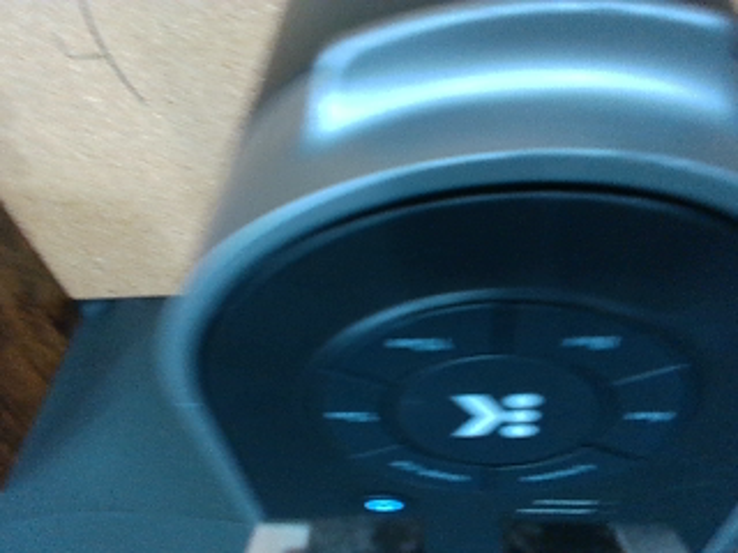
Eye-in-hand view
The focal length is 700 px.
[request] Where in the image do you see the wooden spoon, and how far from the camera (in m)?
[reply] I can't spot any wooden spoon.
[request] Point to a small blue light.
[reply] <383, 505>
[request] Checking: how far is the spot at pixel <247, 381> from my camera right now? (in m) A rough figure will do. Tell me briefly.
[reply] Roughly 0.12 meters.
